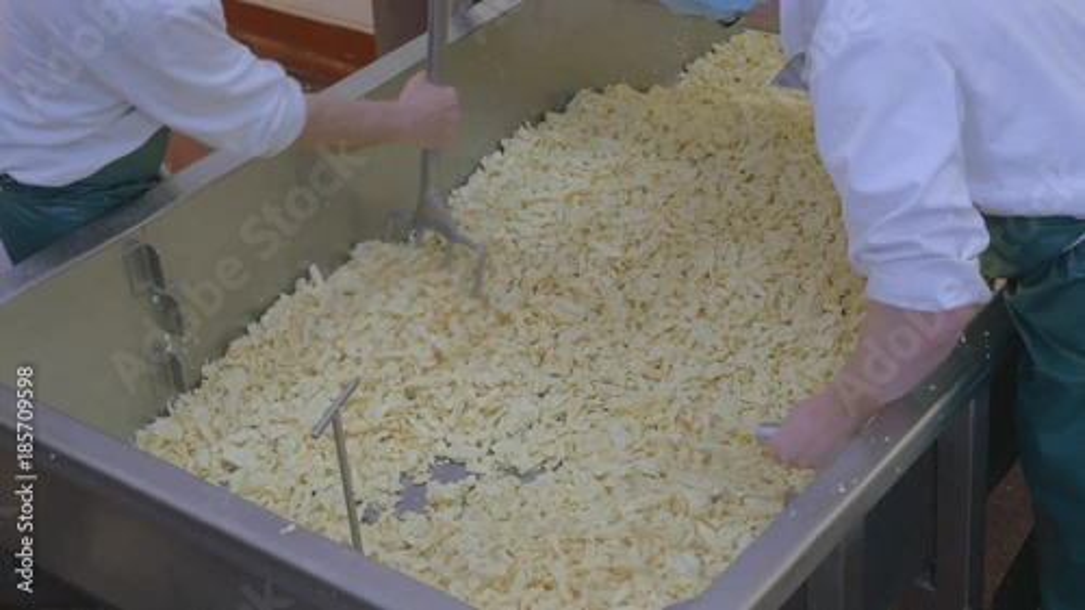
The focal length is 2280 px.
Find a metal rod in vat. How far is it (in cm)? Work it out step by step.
Position in the image: (343, 459)
Edge pixels: (335, 400), (359, 552)
Size in the image = √((359 − 335)² + (552 − 400)²) = 154 px
Real size ≈ 23.0 cm
Depth = focal length × real size ÷ size in the image = 2280 × 23.0 ÷ 154 = 340.5 cm
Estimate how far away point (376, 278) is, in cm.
449.2
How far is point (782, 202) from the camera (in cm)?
470.0
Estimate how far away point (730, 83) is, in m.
5.185
